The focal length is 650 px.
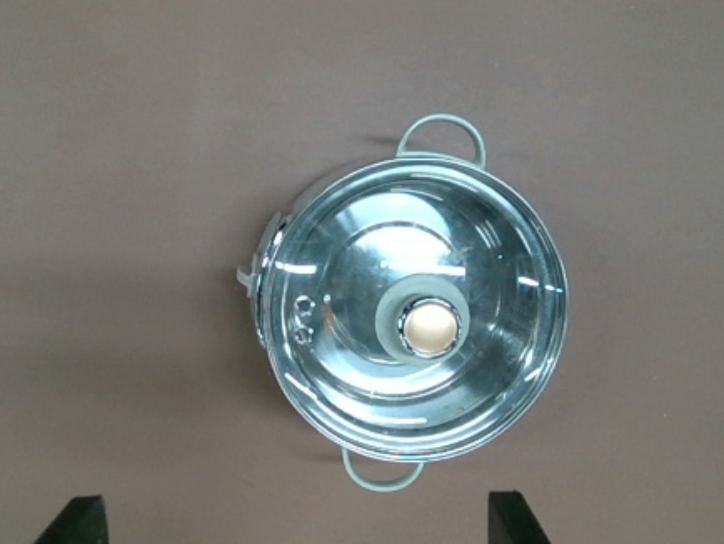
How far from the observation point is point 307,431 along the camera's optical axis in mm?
644

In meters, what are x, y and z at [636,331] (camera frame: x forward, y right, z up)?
(0.666, 0.280, -0.061)

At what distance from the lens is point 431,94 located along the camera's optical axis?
615 millimetres

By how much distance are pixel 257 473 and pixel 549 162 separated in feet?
1.383

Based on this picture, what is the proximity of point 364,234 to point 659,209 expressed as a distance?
0.303 meters

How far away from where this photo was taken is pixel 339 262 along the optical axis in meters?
0.588

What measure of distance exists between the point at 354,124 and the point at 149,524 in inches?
17.51

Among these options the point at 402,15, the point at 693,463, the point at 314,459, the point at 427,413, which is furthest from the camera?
the point at 693,463

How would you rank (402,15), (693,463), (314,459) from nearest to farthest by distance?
(402,15) < (314,459) < (693,463)

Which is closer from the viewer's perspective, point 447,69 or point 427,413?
point 427,413

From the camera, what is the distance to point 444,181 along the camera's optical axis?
50.9cm

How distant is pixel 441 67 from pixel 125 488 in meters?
0.512

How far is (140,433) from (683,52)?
2.128 ft

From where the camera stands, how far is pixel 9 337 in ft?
1.975

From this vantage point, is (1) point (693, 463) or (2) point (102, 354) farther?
(1) point (693, 463)

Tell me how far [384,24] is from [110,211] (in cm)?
31.1

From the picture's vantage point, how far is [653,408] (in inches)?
26.72

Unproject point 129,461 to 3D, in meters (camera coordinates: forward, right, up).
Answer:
(0.628, -0.230, -0.187)

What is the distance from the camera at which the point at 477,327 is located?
22.86 inches

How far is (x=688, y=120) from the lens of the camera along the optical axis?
25.38 inches

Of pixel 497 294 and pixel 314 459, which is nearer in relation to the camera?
pixel 497 294

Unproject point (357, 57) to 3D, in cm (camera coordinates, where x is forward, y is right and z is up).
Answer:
(60.4, -0.4, 20.1)

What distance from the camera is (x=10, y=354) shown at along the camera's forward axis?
0.604 meters
